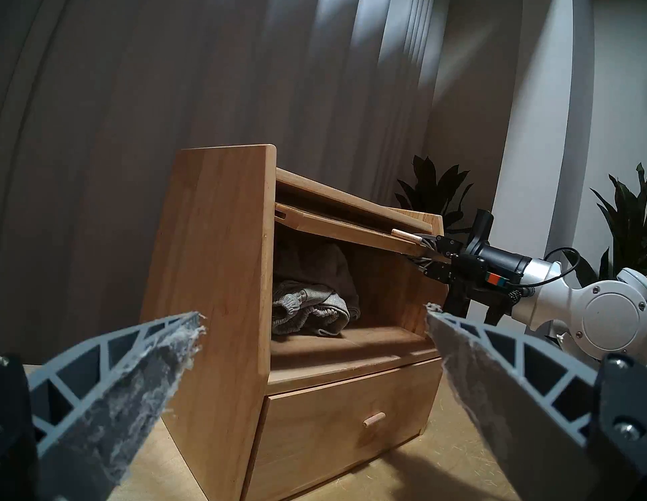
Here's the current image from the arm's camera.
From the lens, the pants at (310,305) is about 17 inches away.
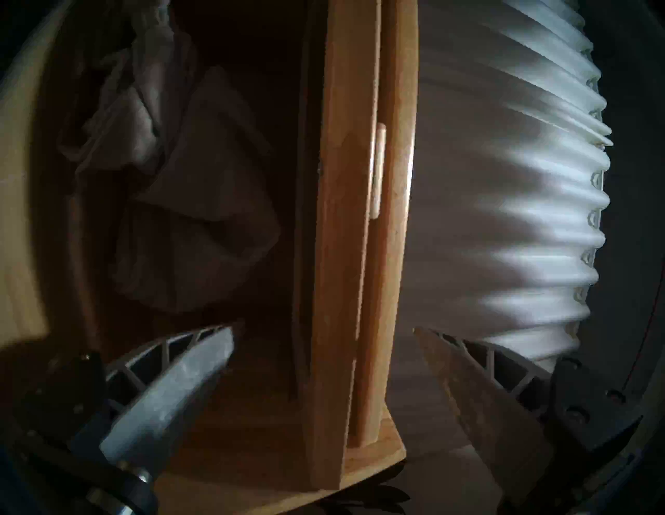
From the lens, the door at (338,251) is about 4 inches away.
